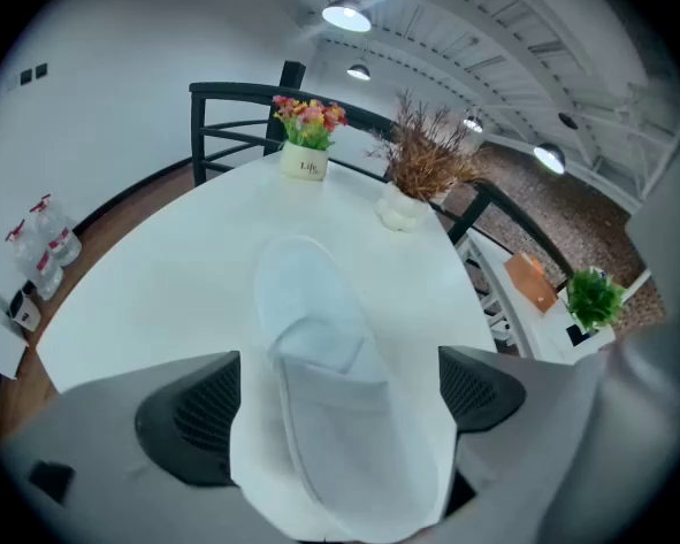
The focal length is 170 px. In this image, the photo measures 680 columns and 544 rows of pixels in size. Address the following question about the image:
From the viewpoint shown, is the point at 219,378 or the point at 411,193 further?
the point at 411,193

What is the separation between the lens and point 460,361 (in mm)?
84

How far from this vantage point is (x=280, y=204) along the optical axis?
33.9 centimetres

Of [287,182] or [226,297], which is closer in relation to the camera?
[226,297]

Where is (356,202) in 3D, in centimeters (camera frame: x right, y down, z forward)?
(4.4, -18.6, 44.6)

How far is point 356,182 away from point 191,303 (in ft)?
1.897

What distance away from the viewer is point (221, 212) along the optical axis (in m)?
0.271

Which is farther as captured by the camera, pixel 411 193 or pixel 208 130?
pixel 208 130

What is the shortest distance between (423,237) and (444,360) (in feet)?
1.313

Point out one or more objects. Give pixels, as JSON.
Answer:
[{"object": "white slipper", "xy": [311, 354]}, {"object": "white table", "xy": [139, 298]}]

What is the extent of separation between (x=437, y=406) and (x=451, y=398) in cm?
11.5

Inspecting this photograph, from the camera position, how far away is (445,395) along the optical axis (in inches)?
3.81

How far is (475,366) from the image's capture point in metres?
0.073

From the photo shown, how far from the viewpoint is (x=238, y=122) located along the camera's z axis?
0.931 meters

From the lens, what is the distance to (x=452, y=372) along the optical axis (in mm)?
91

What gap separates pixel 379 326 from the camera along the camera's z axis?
219 millimetres

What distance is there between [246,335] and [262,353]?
0.027m

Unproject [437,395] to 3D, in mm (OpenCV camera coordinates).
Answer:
(121, 153, 173)
